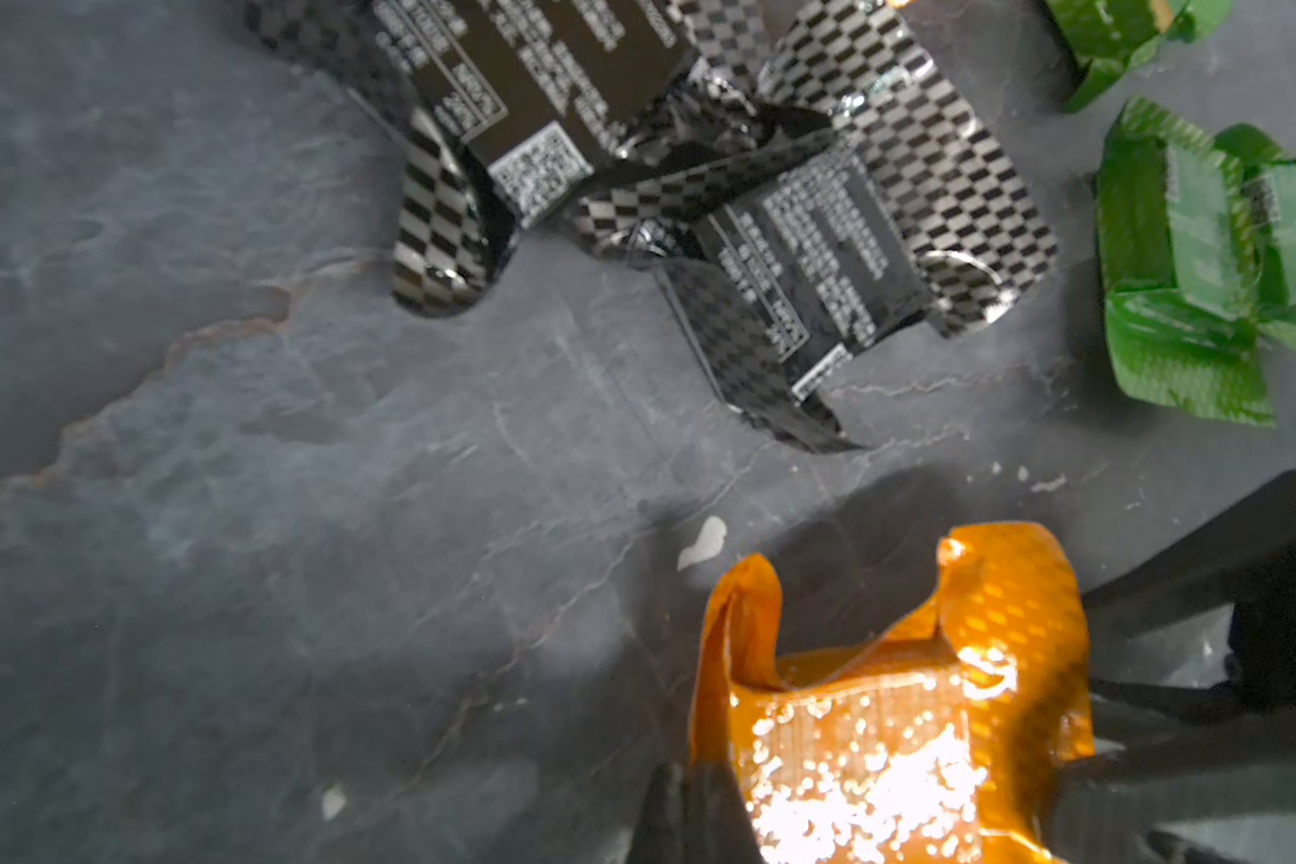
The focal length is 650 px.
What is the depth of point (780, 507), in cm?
12.4
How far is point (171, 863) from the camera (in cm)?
7.9
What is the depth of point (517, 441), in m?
0.10
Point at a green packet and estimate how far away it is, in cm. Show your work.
Pixel: (1210, 240)
Opposite edges: (1164, 110), (1263, 424)
Size in the image = √((1263 − 1164)² + (424 − 110)²) = 329 px
True size ≈ 8.6 cm
Depth = focal length × true size / size in the image = 650 × 8.6 / 329 = 17.0 cm
